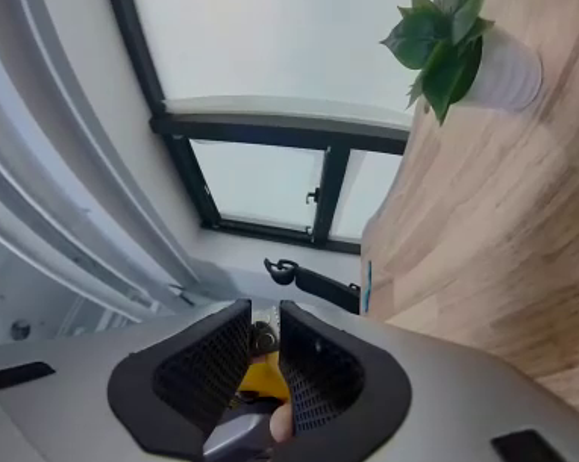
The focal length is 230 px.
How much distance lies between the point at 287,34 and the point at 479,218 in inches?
30.55

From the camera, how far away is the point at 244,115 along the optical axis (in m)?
0.865

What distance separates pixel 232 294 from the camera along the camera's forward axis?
216.1cm

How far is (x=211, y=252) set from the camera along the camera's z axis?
1577 mm

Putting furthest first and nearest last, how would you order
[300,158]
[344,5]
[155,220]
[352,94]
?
1. [155,220]
2. [300,158]
3. [352,94]
4. [344,5]

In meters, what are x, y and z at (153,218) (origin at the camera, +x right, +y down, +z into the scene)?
(-0.797, -0.052, 1.213)

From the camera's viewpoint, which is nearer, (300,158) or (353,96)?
(353,96)

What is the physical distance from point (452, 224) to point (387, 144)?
23.42 inches

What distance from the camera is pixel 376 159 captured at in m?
0.946

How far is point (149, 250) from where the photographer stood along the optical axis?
4.654ft

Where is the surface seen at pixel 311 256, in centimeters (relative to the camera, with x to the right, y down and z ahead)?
(15.2, 17.8, 158.7)

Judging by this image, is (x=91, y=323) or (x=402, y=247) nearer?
(x=402, y=247)

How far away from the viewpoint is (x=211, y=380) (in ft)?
0.272

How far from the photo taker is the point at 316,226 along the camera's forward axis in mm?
1453

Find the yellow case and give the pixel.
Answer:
(261,379)

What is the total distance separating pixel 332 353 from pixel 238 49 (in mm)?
935

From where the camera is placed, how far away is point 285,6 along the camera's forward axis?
52.2 centimetres

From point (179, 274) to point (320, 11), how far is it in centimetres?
207.2
